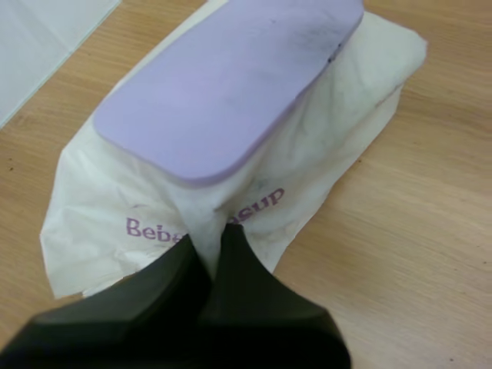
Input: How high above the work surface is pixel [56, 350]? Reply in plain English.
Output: It's 11.9 centimetres up.
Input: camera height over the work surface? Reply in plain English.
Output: The camera is at 16.8 centimetres.
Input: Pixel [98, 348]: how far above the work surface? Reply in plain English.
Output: Its height is 11.8 centimetres.
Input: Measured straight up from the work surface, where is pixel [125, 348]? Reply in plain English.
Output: Its height is 11.7 centimetres.
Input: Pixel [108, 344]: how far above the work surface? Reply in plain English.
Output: It's 11.8 centimetres up.
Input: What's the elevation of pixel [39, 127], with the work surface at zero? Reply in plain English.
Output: Its height is 0.0 centimetres.
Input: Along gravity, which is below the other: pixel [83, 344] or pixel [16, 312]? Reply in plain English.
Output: It's pixel [16, 312].
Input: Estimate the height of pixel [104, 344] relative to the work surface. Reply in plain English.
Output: Its height is 11.8 centimetres.
